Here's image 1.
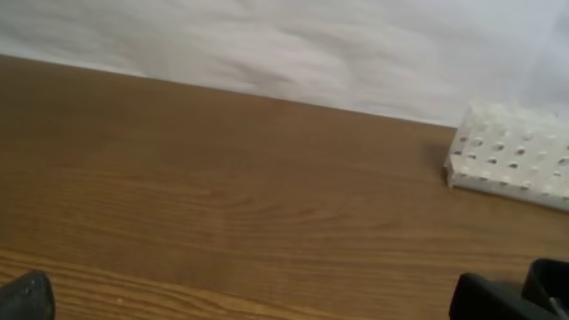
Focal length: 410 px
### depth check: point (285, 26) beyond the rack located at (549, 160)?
yes

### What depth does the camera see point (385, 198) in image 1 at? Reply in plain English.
About 447 mm from the camera.

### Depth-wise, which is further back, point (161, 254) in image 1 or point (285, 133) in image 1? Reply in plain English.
That's point (285, 133) in image 1.

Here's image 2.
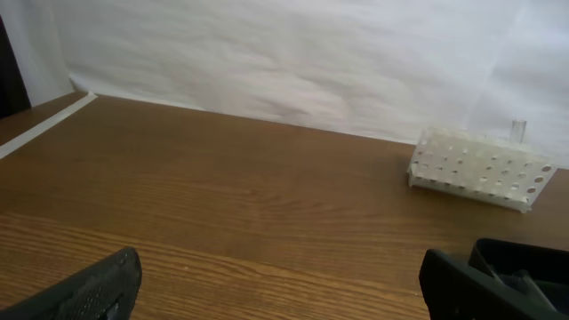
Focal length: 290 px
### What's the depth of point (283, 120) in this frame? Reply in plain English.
Somewhere near 635 mm.

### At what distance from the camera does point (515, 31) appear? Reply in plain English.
496 mm, roughly.

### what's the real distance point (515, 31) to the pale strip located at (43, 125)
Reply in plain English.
It comes to 850 mm.

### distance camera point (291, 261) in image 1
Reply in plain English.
About 348 mm from the camera.

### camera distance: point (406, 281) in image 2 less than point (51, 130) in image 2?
yes

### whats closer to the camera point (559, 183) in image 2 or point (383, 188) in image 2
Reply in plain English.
Point (383, 188) in image 2 is the nearer one.

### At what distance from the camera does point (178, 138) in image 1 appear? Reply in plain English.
Somewhere near 487 mm.

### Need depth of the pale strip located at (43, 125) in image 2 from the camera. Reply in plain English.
The pale strip located at (43, 125) in image 2 sits about 512 mm away.

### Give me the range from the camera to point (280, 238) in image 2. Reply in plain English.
The depth is 341 mm.

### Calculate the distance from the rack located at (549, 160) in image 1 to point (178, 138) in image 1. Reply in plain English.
Estimated: 409 mm.

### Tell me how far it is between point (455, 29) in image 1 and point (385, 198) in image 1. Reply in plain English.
Somewhere around 278 mm.

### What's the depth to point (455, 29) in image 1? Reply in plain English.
It's 567 mm away.

